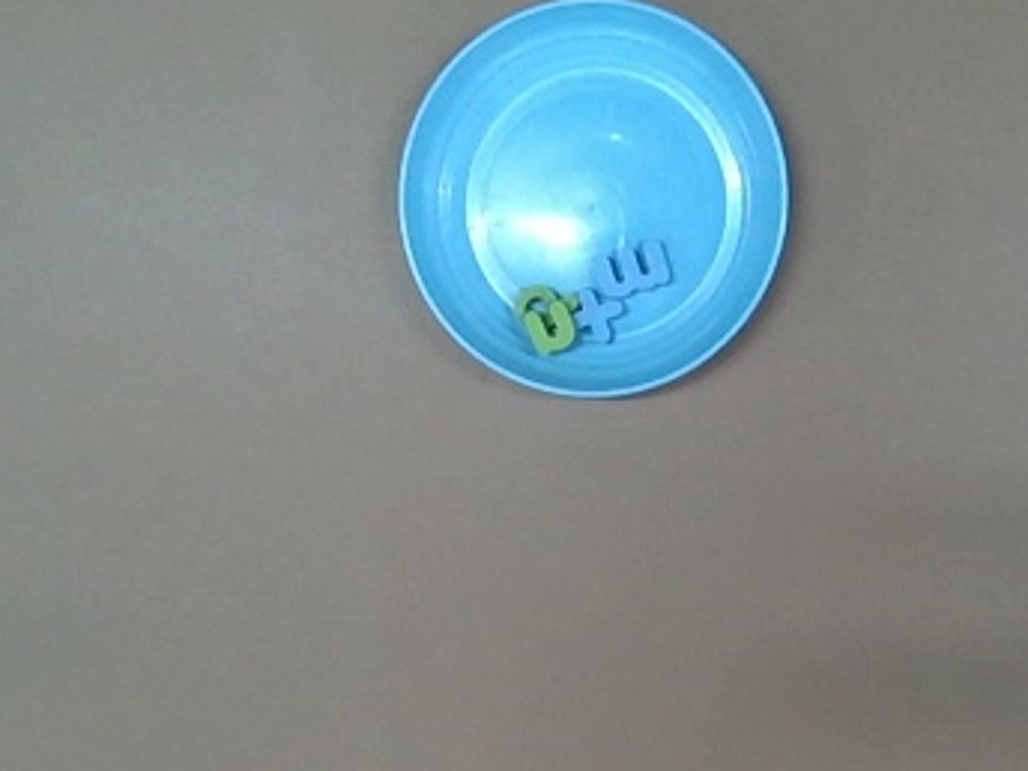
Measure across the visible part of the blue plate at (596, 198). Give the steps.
Real size ≈ 19.8 cm
Edges: (401, 197), (787, 197)
Size in pixels = 787 - 401 = 386 px
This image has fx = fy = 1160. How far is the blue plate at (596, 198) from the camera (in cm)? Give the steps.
Depth = focal length × real size / size in pixels = 1160 × 19.8 / 386 = 59.5 cm
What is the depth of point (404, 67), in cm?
60.8
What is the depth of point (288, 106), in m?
0.615
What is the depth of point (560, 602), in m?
0.648
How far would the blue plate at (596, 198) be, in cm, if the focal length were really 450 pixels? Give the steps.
Depth = focal length × real size / size in pixels = 450 × 19.8 / 386 = 23.1 cm
